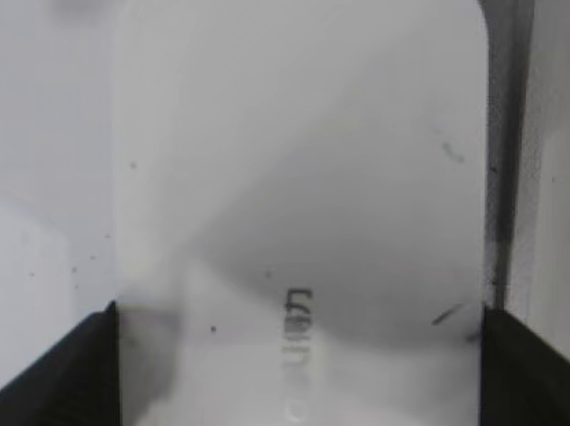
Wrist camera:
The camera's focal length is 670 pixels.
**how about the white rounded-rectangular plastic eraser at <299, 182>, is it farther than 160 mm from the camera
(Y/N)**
N

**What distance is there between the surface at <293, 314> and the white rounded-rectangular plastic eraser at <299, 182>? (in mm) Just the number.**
21

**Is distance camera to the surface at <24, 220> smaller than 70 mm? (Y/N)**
N

